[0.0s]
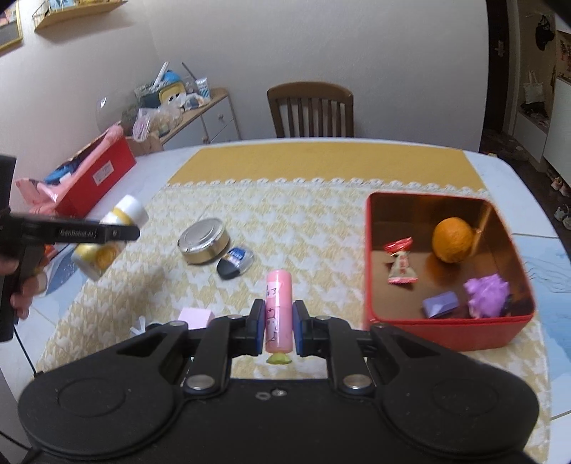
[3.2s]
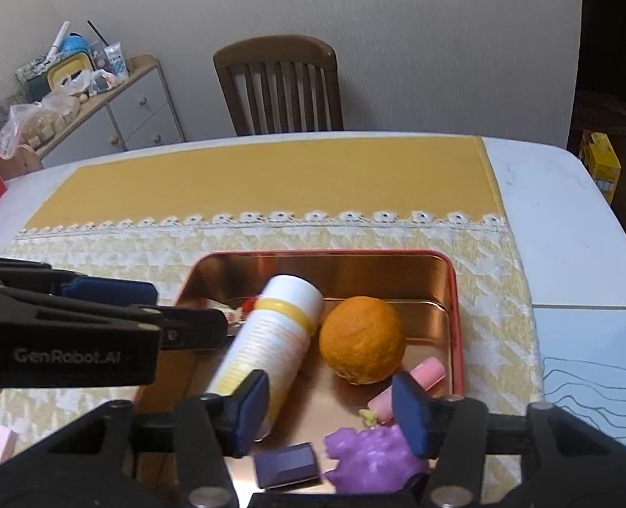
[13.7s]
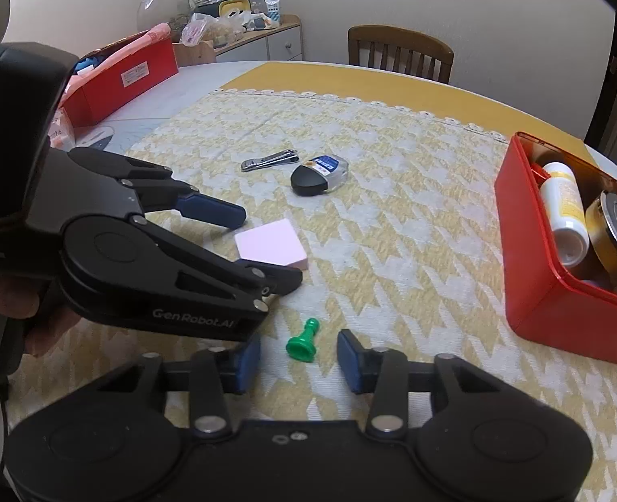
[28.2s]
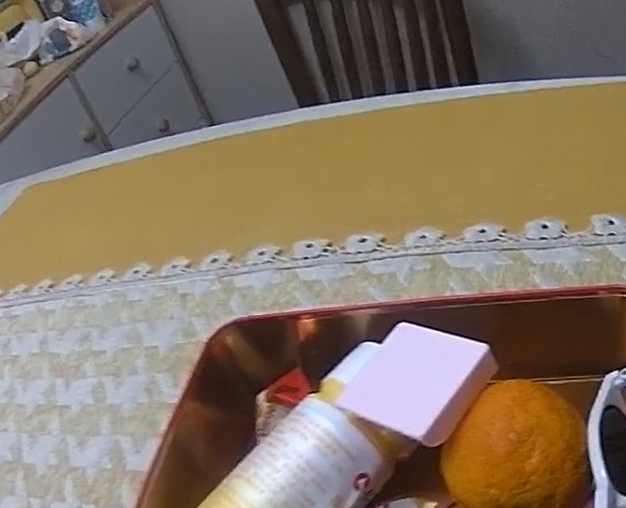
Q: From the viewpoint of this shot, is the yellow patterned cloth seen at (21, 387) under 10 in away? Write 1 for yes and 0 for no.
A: 0
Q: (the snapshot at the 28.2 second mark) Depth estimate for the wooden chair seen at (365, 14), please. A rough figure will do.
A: Roughly 45 in.
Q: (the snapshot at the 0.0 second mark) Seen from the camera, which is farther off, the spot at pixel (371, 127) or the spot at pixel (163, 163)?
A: The spot at pixel (371, 127).
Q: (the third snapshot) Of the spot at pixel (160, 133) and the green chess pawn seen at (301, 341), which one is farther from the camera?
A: The spot at pixel (160, 133).
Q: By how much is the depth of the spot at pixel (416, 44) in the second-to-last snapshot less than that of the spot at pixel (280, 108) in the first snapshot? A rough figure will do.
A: 14 in.
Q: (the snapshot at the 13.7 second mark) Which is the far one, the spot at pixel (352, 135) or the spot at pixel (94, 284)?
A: The spot at pixel (352, 135).
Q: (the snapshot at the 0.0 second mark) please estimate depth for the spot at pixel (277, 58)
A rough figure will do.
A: Roughly 40 in.
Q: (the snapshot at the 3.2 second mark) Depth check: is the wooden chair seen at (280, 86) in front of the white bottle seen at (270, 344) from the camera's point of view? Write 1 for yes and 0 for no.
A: 0
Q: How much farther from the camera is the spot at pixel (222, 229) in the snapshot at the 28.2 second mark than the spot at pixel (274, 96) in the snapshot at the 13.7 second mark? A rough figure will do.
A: 3 in.
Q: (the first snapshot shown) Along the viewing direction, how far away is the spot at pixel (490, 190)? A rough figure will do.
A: Roughly 15 in.
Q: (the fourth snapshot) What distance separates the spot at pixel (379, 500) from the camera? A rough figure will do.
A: Roughly 10 in.
